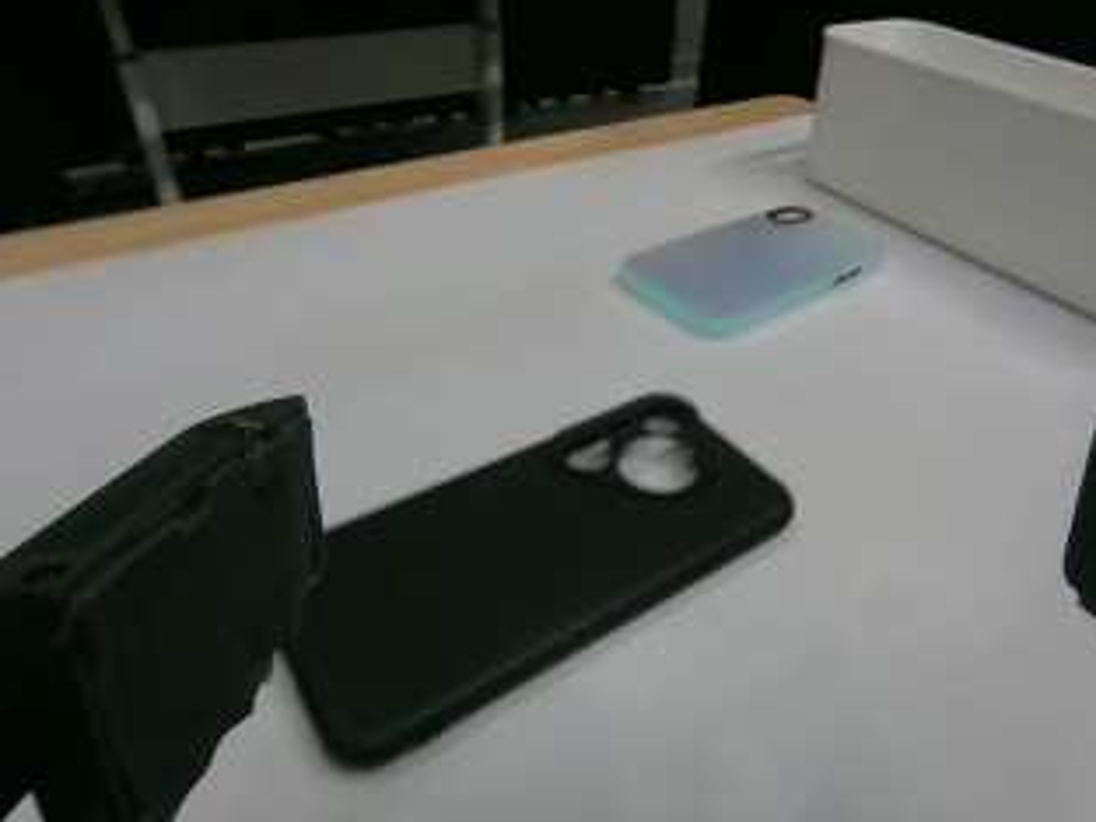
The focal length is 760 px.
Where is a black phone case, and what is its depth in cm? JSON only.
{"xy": [519, 561], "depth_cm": 22.9}
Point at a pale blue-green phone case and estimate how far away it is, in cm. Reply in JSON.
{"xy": [751, 274], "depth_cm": 38.4}
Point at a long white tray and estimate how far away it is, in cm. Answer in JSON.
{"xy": [1090, 148], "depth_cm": 36.2}
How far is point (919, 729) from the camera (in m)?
0.207
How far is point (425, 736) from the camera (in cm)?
18.9
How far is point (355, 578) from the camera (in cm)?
21.9
